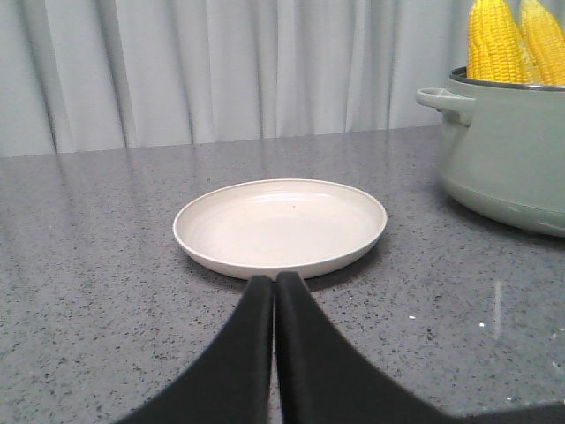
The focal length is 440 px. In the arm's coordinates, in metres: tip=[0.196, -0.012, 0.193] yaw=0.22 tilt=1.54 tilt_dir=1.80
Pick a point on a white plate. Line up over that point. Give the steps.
White plate: at (281, 223)
Where the gripper would land: (273, 305)
Offset right in the image ~ 0.004 m
Offset up in the image ~ 0.296 m
Image right, in the arm's axes = (cos(yaw), sin(yaw)) = (cos(0.22), sin(0.22)) = (0.976, 0.218)
Image up, in the arm's axes = (-sin(yaw), cos(yaw)) = (-0.218, 0.976)
Move = offset right * image right + offset up * image up = 0.004 * (0.976, 0.218) + 0.296 * (-0.218, 0.976) = (-0.061, 0.290) m
Goal = tip + move = (0.196, -0.012) + (-0.061, 0.290) = (0.135, 0.278) m
Distance to move = sqrt((-0.061)**2 + 0.290**2) = 0.296 m
Lined up to begin with (within 0.02 m)? 0.296 >= 0.02, so no
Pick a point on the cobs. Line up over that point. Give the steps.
Cobs: at (513, 41)
Where the gripper would land: (273, 305)
Offset right in the image ~ 0.237 m
Offset up in the image ~ 0.348 m
Image right, in the arm's axes = (cos(yaw), sin(yaw)) = (cos(0.22), sin(0.22)) = (0.976, 0.218)
Image up, in the arm's axes = (-sin(yaw), cos(yaw)) = (-0.218, 0.976)
Move = offset right * image right + offset up * image up = 0.237 * (0.976, 0.218) + 0.348 * (-0.218, 0.976) = (0.155, 0.391) m
Goal = tip + move = (0.196, -0.012) + (0.155, 0.391) = (0.351, 0.379) m
Distance to move = sqrt(0.155**2 + 0.391**2) = 0.421 m
Lined up to begin with (within 0.02 m)? 0.421 >= 0.02, so no
